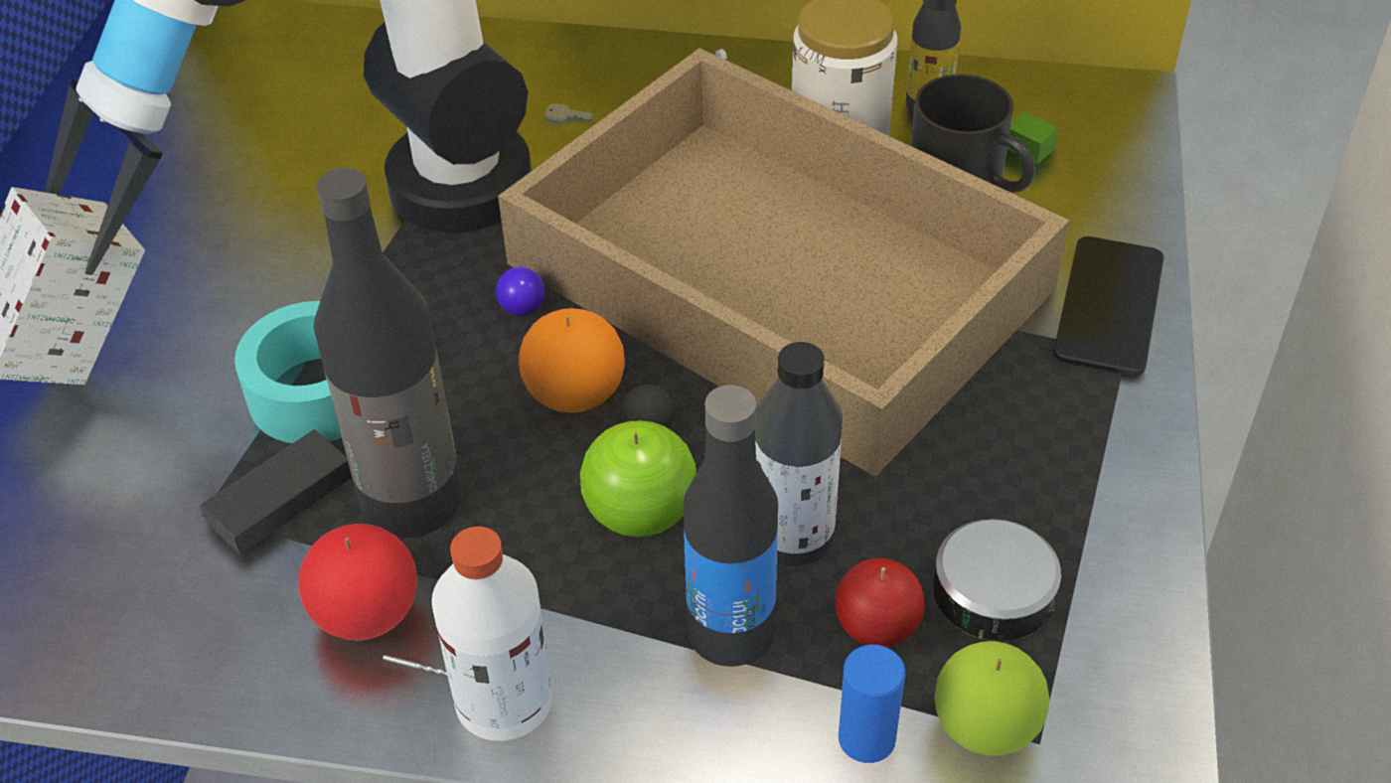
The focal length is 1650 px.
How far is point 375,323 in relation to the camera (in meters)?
1.053

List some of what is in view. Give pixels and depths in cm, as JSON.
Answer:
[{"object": "cylinder", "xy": [870, 703], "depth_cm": 101.2}]

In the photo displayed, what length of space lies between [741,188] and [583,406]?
30.8 centimetres

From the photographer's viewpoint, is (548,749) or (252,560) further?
(252,560)

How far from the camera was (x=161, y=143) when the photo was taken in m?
1.518

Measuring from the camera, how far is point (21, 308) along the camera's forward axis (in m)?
1.205

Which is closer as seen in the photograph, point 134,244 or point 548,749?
point 548,749

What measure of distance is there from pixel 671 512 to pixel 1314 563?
0.736 meters

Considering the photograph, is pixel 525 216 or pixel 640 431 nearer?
pixel 640 431

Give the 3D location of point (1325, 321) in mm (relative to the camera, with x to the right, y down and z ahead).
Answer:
(621, -69, 1621)

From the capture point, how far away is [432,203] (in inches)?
55.20

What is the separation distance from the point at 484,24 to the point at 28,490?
26.17 inches

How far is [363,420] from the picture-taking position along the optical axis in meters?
1.107

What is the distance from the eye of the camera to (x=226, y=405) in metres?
1.291

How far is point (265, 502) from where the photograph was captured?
119.6 centimetres

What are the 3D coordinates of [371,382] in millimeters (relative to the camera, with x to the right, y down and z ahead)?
(-212, -6, 1077)

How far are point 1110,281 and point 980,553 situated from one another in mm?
335

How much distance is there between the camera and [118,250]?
1.230m
